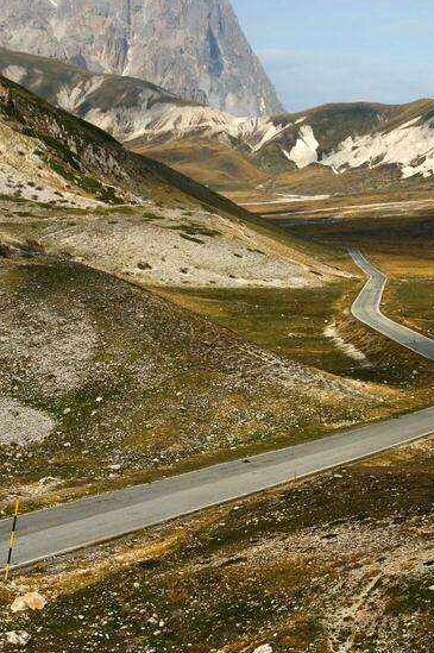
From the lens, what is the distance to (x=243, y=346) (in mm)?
54876

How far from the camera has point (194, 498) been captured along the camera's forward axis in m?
33.3

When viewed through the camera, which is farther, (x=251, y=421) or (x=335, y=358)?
(x=335, y=358)

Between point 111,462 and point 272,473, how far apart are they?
887 centimetres

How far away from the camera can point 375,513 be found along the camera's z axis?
1050 inches

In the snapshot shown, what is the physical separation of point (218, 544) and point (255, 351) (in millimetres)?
28357

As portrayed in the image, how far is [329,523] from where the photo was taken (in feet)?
86.4

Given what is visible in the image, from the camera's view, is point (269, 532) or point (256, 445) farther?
point (256, 445)

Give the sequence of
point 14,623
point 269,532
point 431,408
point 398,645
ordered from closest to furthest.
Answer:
point 398,645, point 14,623, point 269,532, point 431,408

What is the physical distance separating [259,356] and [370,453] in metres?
15.0

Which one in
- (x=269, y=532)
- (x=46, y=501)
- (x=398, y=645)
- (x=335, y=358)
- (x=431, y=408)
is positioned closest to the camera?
(x=398, y=645)

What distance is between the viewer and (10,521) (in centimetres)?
3098

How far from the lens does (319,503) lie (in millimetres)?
29250

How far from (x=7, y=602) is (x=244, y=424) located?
23.2 m

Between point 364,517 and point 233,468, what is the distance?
12551 mm

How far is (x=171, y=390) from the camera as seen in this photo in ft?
158

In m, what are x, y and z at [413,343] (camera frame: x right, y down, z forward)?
(17.01, 1.47, 74.63)

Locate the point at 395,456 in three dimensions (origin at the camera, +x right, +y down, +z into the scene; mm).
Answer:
(8281, 6041, 39953)

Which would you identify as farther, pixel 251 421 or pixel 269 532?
pixel 251 421

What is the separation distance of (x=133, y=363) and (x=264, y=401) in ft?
27.2

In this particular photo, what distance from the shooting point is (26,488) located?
36.1m

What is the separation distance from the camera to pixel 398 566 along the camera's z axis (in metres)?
21.2

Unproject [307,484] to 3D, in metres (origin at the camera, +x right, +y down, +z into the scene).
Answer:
(3.44, 6.04, 32.66)
